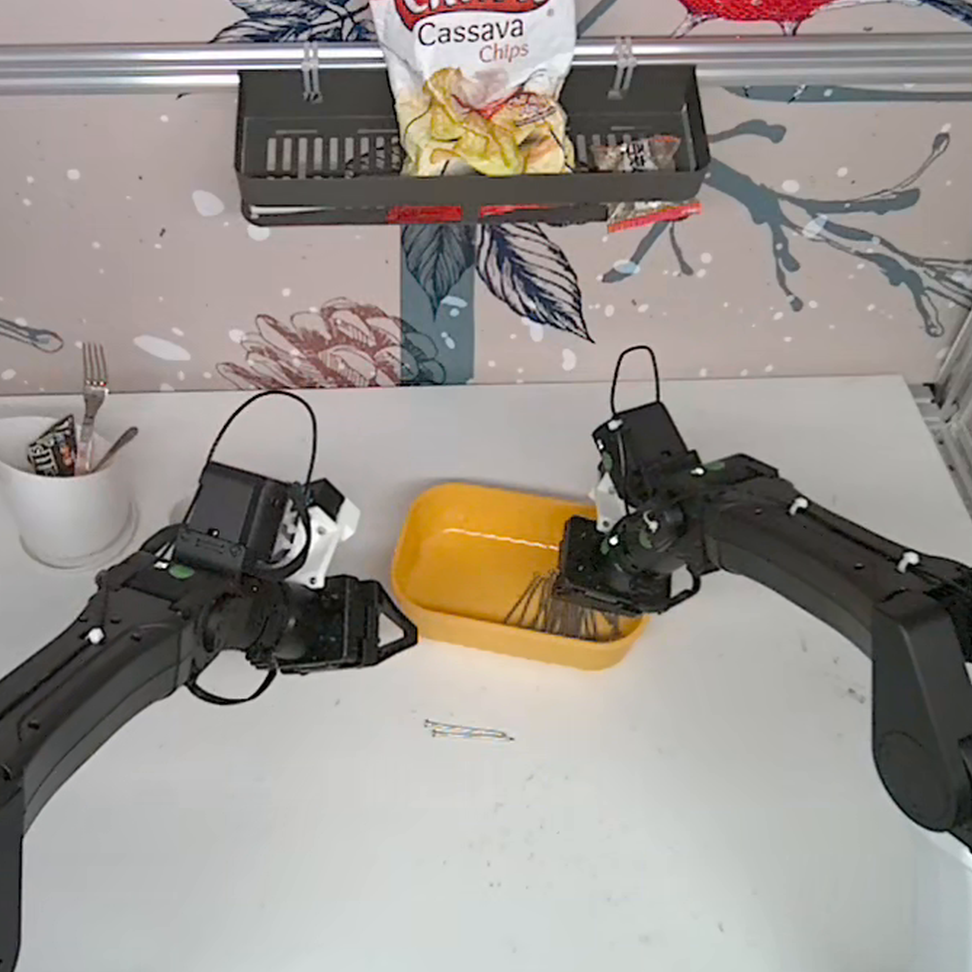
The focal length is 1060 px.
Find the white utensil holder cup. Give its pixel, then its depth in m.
(66, 516), 1.019 m
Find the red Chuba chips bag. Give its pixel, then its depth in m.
(483, 66), 0.852 m
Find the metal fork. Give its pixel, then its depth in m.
(90, 359), 1.073 m
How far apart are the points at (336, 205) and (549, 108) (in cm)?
20.0
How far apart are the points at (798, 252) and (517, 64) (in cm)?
47.7
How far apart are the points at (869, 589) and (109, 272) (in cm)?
86.6
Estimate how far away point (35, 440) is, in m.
1.057
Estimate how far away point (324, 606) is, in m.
0.794
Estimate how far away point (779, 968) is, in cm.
84.8
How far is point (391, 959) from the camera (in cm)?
84.7
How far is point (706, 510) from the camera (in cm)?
72.7
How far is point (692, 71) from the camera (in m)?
0.925
